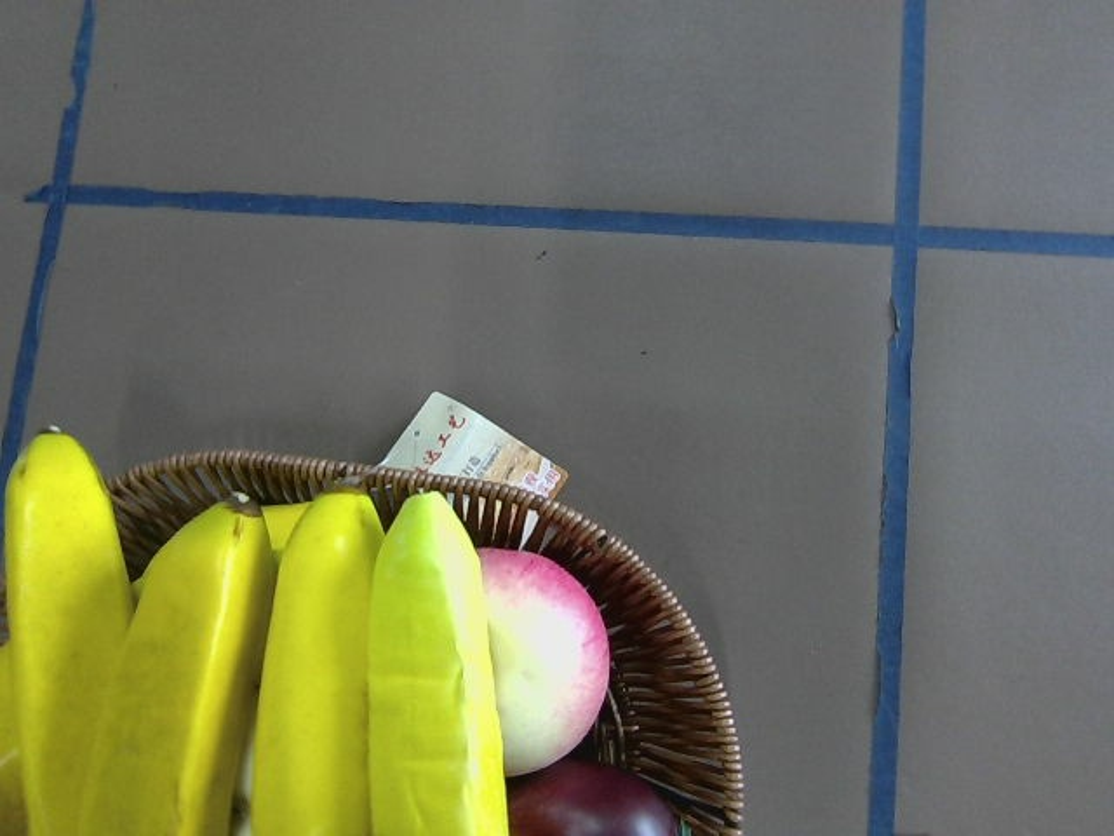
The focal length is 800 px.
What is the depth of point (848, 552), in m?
0.340
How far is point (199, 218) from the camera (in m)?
0.388
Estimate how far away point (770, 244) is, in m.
0.359
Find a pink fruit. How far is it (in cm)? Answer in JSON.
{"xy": [550, 653], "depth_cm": 26.9}
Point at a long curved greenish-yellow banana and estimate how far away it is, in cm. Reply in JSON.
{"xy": [310, 723], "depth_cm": 24.1}
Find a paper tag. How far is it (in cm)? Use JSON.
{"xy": [449, 439], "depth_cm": 35.3}
